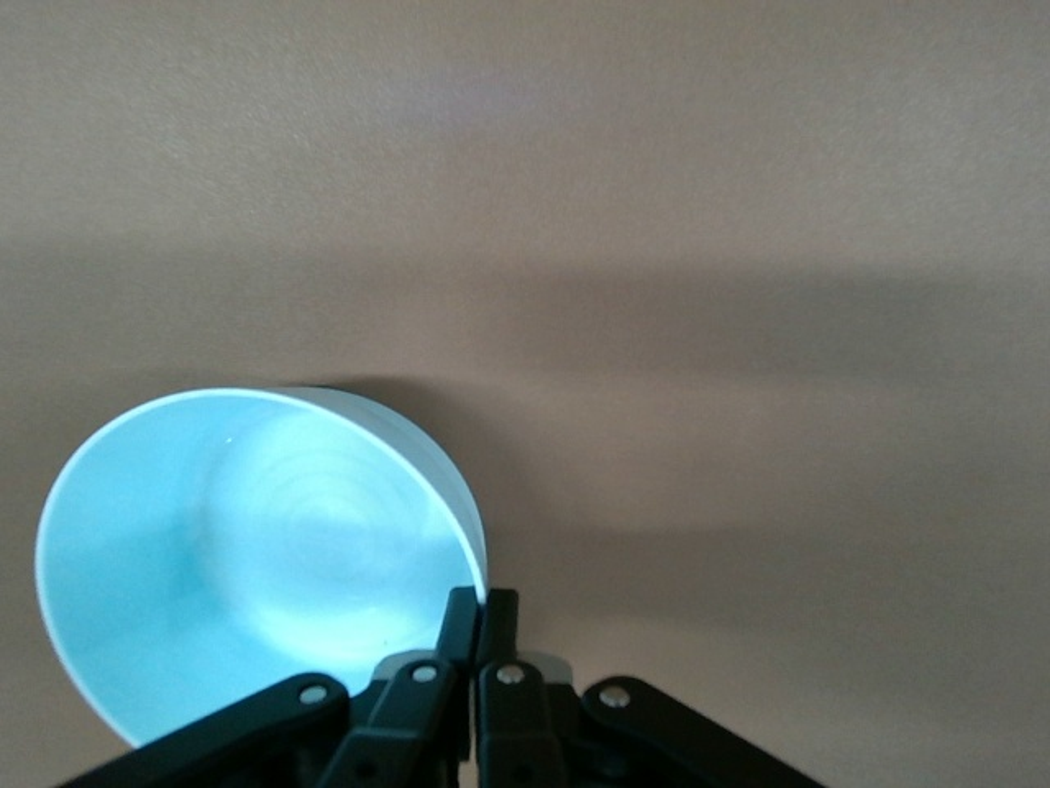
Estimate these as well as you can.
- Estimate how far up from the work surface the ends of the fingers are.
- The tips are 37 millimetres up.
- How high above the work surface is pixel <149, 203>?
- It's 0 millimetres up.
